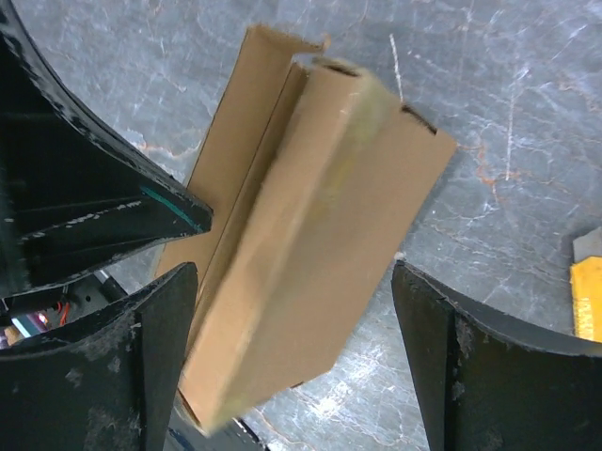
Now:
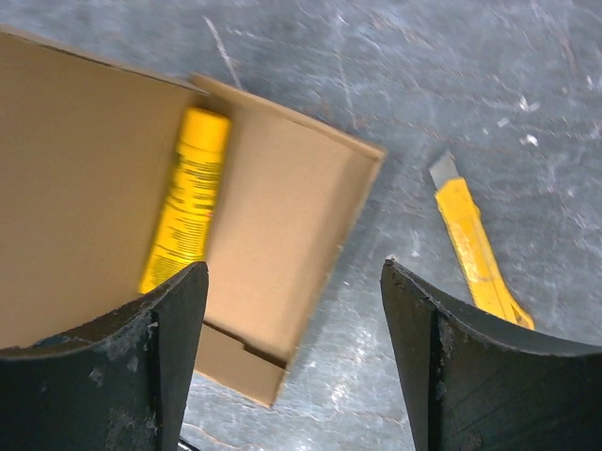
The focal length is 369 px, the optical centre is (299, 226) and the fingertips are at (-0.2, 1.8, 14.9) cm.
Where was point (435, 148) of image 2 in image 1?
[584, 221]
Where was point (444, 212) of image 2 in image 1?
[575, 286]
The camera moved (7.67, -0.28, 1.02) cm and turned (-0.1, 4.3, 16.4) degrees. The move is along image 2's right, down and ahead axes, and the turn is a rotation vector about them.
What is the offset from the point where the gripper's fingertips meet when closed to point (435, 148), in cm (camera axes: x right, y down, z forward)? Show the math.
Match in image 1: (584, 221)
Lens distortion: small
Without the rotation = (584, 221) rotated by (0.1, -4.3, -16.4) degrees = (530, 148)
Shift in x = 530 - 435 = 95 px
Pixels from centre = 530 - 299 = 231 px
Depth = (focal length × move right - pixels from centre × move ahead) / shift = (369 × 7.67 - 231 × 1.02) / 95 = (2830.23 - 235.62) / 95 = 2594.61 / 95 = 27.3 cm
Right of the camera = (x - centre x) × depth / focal length = (435 - 299) × 27.3 / 369 = 10.1 cm
Down from the camera = (y - centre y) × depth / focal length = (148 - 226) × 27.3 / 369 = -5.8 cm
From the fingertips = (right, down, depth) - fingertips = (10.1, -5.8, 27.3) - (-0.2, 1.8, 14.9) = (10.3, -7.6, 12.4) cm
Would closing now pinch that exact spot? no
